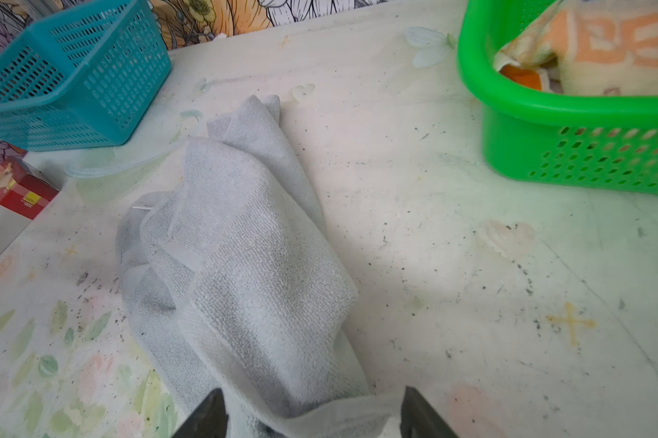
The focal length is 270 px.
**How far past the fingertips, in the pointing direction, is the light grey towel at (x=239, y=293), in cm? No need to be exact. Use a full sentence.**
The approach depth from the fingertips to the light grey towel at (x=239, y=293) is about 7 cm.

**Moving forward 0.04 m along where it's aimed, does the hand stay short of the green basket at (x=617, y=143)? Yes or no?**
Yes.

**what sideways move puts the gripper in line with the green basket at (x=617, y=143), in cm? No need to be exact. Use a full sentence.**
Centering the tool tip on the green basket at (x=617, y=143) calls for a sideways translation of 18 cm to the right.

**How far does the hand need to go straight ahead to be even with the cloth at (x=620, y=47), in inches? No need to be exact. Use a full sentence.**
The remaining forward travel before the fingers are even with the cloth at (x=620, y=47) is 6 in.

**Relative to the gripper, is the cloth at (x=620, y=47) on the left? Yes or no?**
No.

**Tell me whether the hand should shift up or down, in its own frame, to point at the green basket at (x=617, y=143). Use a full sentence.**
For pointing at the green basket at (x=617, y=143), the required vertical shift in the gripper's frame is up.

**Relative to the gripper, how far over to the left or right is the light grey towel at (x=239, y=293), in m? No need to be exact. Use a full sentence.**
I need to move sideways to line up with the light grey towel at (x=239, y=293), and the move is 0.04 m to the left.

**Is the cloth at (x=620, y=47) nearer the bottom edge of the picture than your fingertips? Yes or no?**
No.

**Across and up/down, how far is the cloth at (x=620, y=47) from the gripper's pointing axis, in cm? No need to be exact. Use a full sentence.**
To line the gripper up with the cloth at (x=620, y=47) in its own frame, it should move 22 cm to the right and 12 cm up.

